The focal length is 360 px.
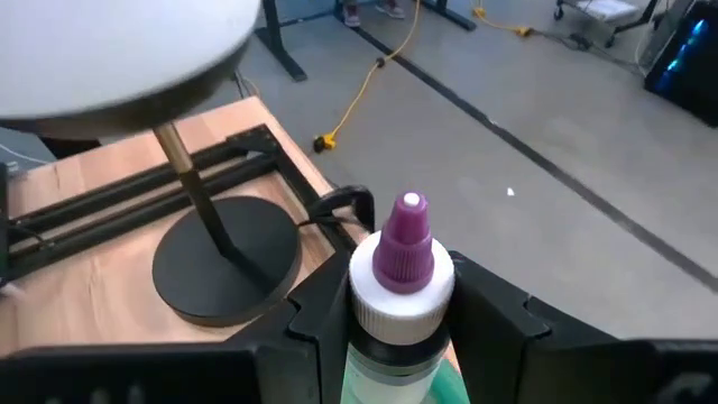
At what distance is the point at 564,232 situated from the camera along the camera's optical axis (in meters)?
1.49

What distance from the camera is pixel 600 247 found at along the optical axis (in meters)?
1.44

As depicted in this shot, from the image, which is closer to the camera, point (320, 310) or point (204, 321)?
point (320, 310)

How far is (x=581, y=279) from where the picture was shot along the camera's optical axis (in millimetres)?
1347

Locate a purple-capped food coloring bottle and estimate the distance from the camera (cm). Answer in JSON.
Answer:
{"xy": [401, 279], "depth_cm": 8.4}

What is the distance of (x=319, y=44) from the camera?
2532 mm

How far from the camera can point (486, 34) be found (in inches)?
105.32

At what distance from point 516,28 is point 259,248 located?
301.1 centimetres

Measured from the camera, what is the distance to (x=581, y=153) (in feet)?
5.96

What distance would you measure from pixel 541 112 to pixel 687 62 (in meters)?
0.84

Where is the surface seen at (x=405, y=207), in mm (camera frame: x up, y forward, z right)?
(-1, 75, 8)

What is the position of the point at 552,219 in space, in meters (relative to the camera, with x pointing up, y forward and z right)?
(-0.069, 1.536, 0.796)

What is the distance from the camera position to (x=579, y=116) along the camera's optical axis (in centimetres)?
202.2

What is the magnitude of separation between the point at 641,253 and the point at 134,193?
5.600 ft

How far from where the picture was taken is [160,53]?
0.580 feet

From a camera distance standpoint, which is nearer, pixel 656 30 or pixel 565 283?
pixel 565 283

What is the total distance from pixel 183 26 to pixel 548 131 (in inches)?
81.30

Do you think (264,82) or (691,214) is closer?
(691,214)
